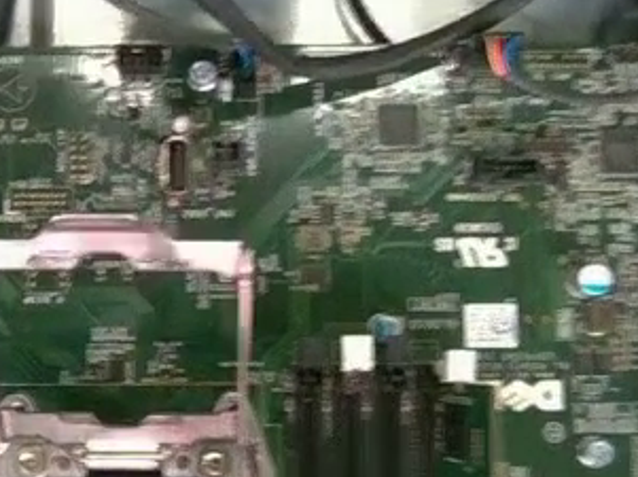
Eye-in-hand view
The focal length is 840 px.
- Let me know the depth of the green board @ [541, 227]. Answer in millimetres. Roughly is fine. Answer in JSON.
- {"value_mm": 228}
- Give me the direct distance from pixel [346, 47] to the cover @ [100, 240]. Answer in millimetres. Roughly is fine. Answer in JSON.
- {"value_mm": 85}
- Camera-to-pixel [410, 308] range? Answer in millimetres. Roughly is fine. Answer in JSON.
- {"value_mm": 221}
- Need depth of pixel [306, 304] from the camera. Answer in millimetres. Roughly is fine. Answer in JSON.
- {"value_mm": 219}
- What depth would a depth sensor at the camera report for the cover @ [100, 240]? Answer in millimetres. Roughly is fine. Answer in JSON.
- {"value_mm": 211}
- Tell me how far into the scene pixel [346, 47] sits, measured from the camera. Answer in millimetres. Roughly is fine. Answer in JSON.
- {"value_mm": 235}
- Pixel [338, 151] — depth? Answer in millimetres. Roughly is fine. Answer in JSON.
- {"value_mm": 225}
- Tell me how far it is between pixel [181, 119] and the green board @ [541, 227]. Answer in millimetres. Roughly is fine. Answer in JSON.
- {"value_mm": 98}
